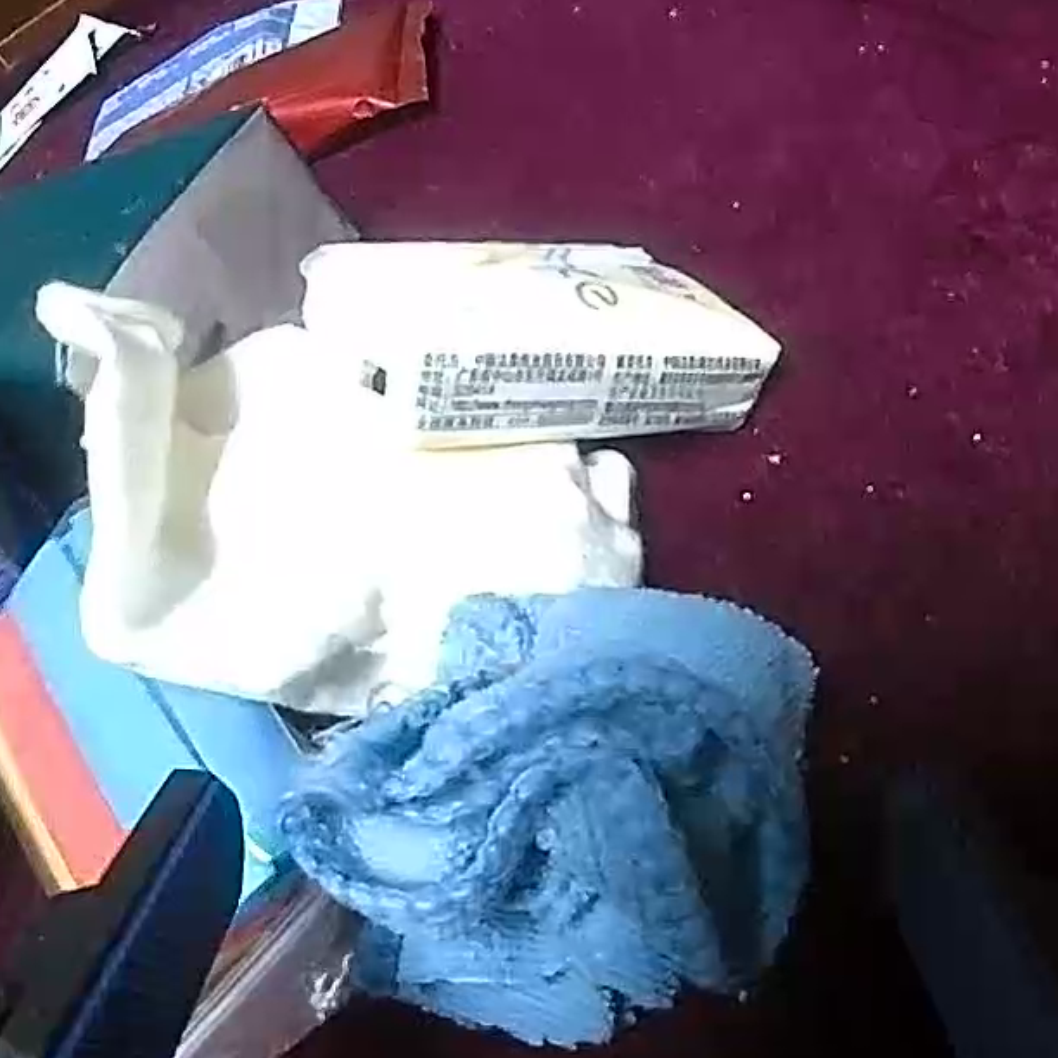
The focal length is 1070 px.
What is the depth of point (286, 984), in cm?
13.2
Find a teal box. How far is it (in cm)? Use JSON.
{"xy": [89, 254], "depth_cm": 21.3}
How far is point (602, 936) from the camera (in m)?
0.109
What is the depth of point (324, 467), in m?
0.147
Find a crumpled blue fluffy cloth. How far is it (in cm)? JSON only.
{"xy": [573, 825], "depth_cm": 10.4}
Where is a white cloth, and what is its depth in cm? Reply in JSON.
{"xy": [296, 514], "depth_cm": 14.6}
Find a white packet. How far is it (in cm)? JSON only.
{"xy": [555, 358], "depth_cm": 15.0}
